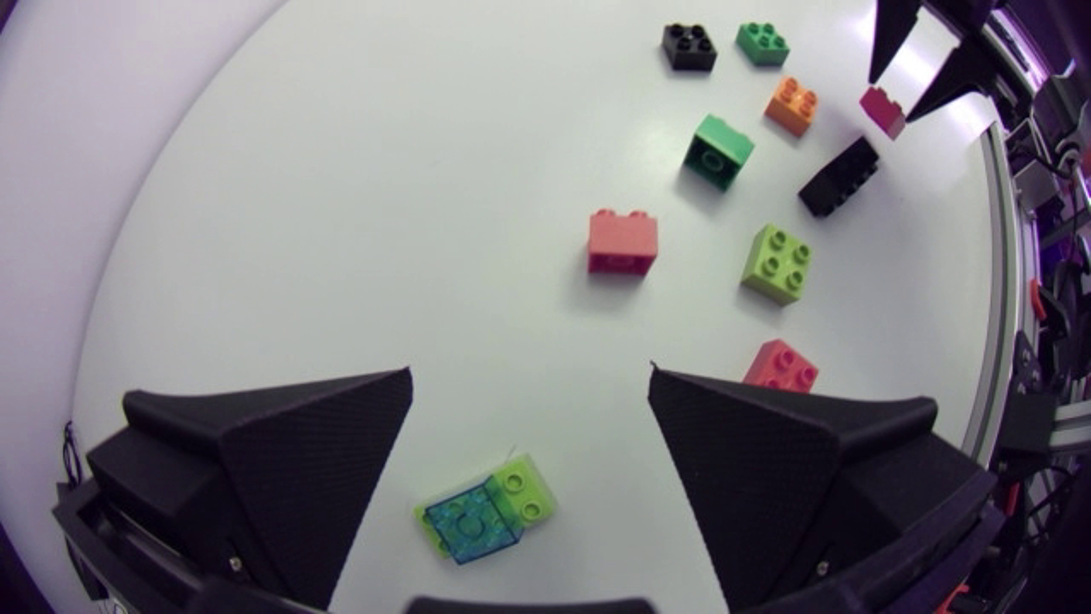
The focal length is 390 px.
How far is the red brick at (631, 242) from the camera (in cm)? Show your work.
True span ≈ 3.1 cm
Opposite edges: (589, 240), (657, 244)
Apparent span = √((657 − 589)² + (244 − 240)²) = 68 px
Depth = focal length × true span / apparent span = 390 × 3.1 / 68 = 17.8 cm
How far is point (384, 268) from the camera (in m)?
0.217
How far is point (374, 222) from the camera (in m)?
0.226
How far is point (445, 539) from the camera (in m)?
0.138
